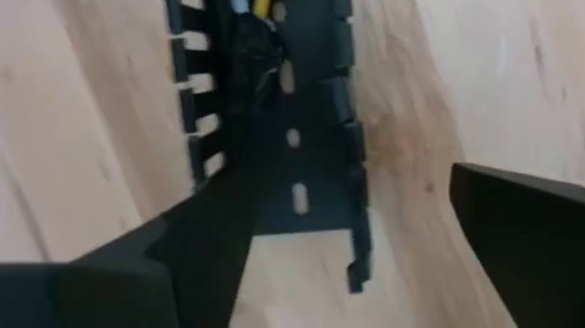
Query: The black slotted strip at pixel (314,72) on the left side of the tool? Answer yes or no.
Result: Yes
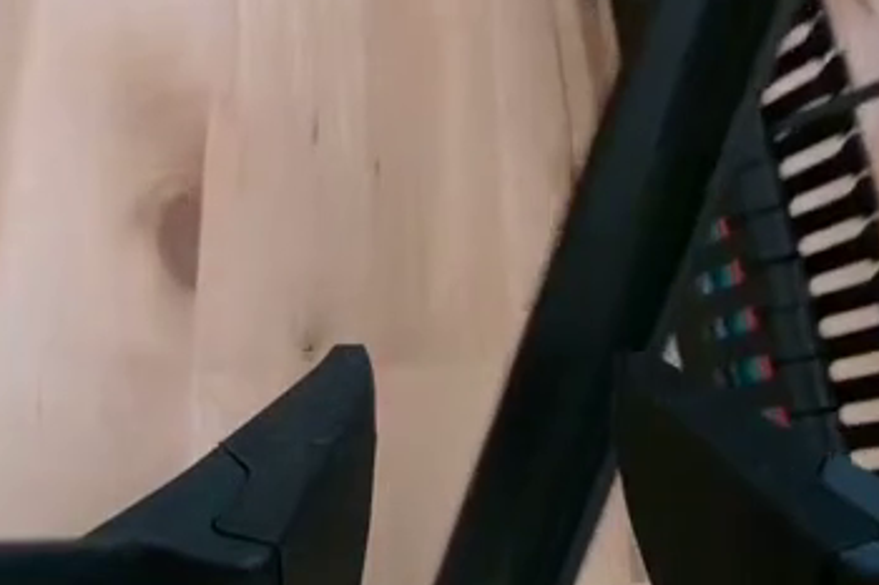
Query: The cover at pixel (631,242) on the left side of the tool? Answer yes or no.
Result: No
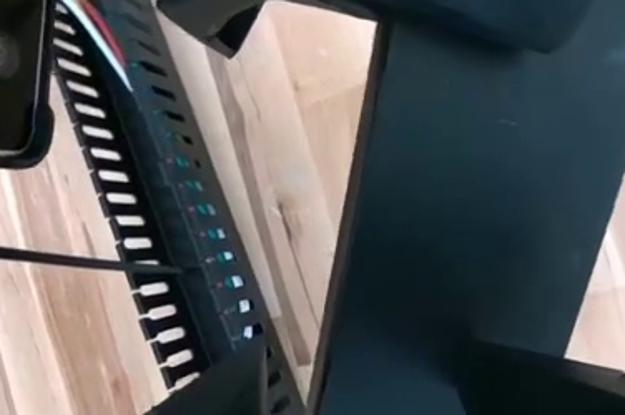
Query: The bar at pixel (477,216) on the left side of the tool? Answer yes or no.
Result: No
